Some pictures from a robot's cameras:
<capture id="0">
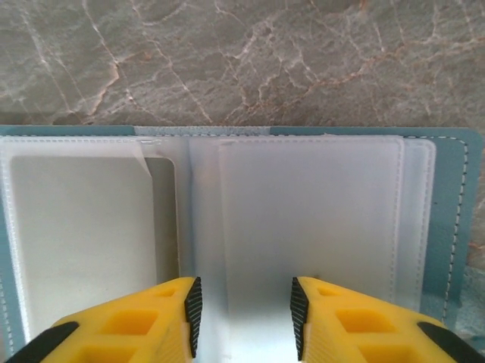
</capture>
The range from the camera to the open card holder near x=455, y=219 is nine centimetres.
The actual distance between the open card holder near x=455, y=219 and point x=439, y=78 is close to four centimetres.
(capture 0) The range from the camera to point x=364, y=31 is eight centimetres.
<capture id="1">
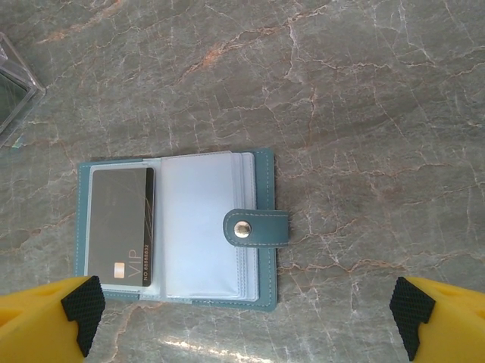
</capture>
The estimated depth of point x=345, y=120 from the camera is nineteen centimetres.
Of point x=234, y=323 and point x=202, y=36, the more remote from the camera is point x=202, y=36.
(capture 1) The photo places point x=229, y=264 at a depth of nineteen centimetres.
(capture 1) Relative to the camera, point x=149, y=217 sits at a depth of twenty-one centimetres.
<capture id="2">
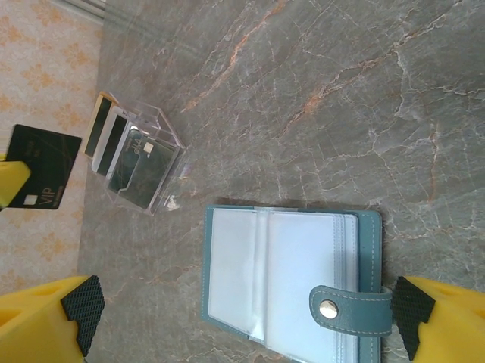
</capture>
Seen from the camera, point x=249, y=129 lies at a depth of twenty-six centimetres.
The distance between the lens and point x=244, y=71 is twenty-seven centimetres.
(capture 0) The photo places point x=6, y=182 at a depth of ten centimetres.
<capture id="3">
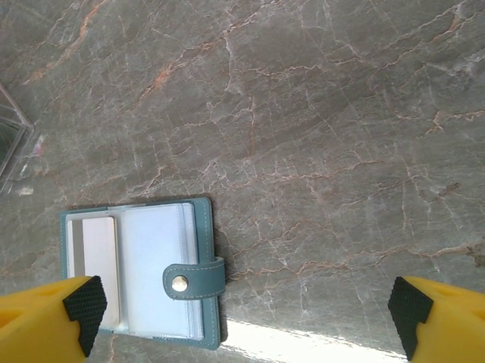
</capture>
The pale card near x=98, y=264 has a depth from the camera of twenty-four centimetres.
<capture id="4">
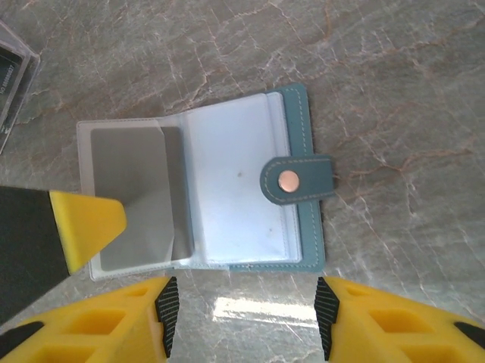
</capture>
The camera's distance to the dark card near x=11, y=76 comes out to twenty-five centimetres.
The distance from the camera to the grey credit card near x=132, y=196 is eighteen centimetres.
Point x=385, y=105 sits fifteen centimetres from the camera.
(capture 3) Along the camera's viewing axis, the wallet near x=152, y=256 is twenty-two centimetres out.
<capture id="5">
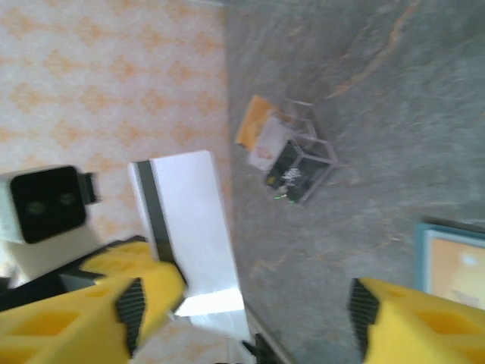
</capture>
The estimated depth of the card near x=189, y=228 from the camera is fourteen centimetres.
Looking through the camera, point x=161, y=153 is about seventy centimetres away.
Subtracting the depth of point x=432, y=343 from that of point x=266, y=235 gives forty-seven centimetres.
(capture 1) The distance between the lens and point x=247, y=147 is twenty-one centimetres.
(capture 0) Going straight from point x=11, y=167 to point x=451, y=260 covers fourteen centimetres.
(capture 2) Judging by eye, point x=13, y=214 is fifty-seven centimetres from the camera.
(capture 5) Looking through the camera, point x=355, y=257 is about thirty-two centimetres away.
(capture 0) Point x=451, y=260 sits nine centimetres from the camera.
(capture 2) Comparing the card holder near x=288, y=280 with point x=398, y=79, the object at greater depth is the card holder near x=288, y=280.
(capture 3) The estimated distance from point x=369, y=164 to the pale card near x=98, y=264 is twenty-two centimetres.
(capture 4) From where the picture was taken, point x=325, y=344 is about eight centimetres away.
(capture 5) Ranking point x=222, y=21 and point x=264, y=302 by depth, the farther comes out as point x=222, y=21.
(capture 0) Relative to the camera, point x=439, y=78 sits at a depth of eight centimetres.
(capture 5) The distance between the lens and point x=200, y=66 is seventy-one centimetres.
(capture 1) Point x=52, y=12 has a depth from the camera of twenty-eight centimetres.
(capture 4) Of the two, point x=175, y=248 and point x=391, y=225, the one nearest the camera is point x=391, y=225.
